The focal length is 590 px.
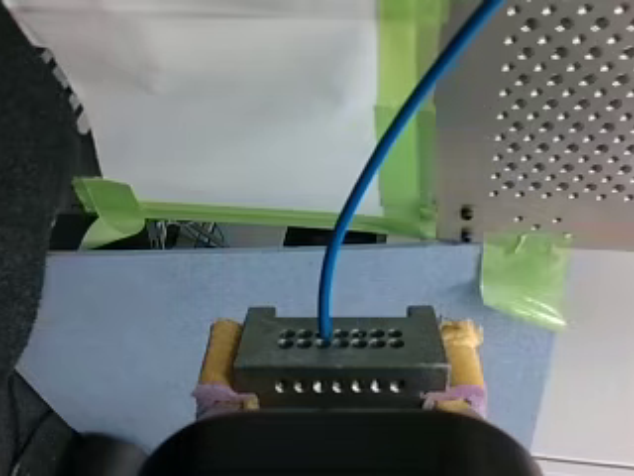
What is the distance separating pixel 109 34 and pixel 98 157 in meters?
0.150

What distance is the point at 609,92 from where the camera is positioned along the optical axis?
38.1 cm

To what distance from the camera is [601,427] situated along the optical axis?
2.541ft

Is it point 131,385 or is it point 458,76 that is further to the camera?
point 131,385

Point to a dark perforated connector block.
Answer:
(343,369)

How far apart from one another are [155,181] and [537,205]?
0.329 m

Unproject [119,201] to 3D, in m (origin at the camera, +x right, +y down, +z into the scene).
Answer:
(-0.187, -0.035, 0.575)

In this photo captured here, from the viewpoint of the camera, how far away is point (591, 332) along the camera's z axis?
613 millimetres

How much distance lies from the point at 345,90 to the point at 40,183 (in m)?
0.255

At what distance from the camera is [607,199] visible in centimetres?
45.1

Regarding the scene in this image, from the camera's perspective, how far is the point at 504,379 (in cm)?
64.1

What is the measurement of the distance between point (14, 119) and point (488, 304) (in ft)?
1.382

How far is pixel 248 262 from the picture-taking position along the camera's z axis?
22.07 inches

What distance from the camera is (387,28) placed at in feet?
1.236

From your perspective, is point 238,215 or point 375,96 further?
point 238,215

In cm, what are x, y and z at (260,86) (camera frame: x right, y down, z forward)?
(-4.0, -10.7, 42.7)

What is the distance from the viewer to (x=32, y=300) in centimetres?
43.4

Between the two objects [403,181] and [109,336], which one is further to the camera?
[109,336]

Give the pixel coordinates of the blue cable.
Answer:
(373, 165)
